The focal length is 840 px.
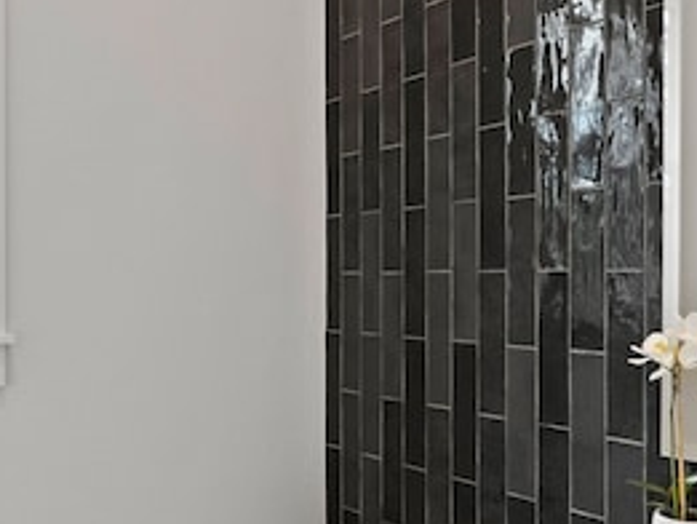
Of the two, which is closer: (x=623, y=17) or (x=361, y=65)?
(x=623, y=17)

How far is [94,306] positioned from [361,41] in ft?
2.93

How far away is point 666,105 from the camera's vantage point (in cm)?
143

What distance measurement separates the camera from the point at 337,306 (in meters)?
2.11

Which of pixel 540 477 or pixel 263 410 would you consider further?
pixel 263 410

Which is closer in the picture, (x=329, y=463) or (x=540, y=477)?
(x=540, y=477)

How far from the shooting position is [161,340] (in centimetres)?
184

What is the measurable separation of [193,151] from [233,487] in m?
0.79

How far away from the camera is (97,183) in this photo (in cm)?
175

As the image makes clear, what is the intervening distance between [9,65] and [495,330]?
3.62ft

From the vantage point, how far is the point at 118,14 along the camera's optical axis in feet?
5.85

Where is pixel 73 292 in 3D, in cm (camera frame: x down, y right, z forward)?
(6, -58, 171)

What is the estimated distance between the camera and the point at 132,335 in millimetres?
1793

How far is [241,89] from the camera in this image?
1.99 meters

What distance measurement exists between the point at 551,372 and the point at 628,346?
0.16m

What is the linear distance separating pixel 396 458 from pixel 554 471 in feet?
1.48

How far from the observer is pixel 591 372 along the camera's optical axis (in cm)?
152

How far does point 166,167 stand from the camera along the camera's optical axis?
6.06 ft

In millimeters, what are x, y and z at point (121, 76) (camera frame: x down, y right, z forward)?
(-399, -492, 1784)

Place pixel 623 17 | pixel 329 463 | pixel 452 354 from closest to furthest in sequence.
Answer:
pixel 623 17 < pixel 452 354 < pixel 329 463

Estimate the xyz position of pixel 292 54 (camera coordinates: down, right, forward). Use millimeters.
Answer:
(-514, -145, 2101)

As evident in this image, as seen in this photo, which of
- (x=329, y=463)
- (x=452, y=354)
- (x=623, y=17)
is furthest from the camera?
(x=329, y=463)

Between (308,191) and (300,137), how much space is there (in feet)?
0.44
